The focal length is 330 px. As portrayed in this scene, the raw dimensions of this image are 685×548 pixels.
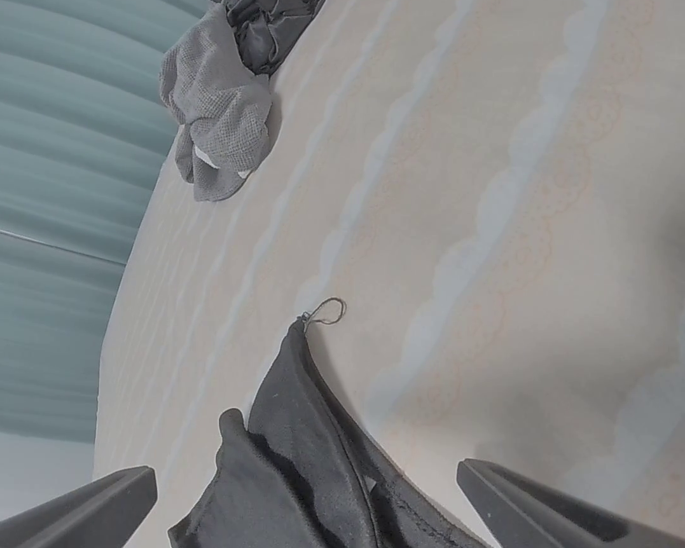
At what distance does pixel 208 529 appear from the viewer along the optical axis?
16.9 centimetres

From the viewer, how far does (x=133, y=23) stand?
988mm

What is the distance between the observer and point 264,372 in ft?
0.639

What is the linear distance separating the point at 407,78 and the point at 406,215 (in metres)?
0.087

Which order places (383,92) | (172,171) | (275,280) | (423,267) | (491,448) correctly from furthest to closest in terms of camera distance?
(172,171) → (275,280) → (383,92) → (423,267) → (491,448)

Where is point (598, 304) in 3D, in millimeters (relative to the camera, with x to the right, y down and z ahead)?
(73, 7, 83)

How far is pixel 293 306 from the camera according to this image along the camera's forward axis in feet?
0.627

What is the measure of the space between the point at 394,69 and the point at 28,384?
7.973 ft

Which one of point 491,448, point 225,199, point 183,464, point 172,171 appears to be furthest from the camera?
point 172,171

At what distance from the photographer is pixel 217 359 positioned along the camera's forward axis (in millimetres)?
249

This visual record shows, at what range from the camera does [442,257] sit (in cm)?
12.7

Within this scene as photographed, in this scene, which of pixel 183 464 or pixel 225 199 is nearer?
pixel 183 464

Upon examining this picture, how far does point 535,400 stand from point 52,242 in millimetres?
1807

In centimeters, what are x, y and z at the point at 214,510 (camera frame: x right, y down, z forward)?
(-8.0, 15.2, 17.1)

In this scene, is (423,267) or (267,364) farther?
(267,364)

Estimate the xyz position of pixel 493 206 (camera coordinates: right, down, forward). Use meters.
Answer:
(0.055, -0.025, 0.117)

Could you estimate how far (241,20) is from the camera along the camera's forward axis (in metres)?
0.327

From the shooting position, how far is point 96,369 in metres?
1.626

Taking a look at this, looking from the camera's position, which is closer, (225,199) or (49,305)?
(225,199)

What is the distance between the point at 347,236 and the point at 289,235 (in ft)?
0.192

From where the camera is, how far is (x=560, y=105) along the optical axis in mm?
105

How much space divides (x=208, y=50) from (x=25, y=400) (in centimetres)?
241.8

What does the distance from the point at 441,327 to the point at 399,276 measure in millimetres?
31
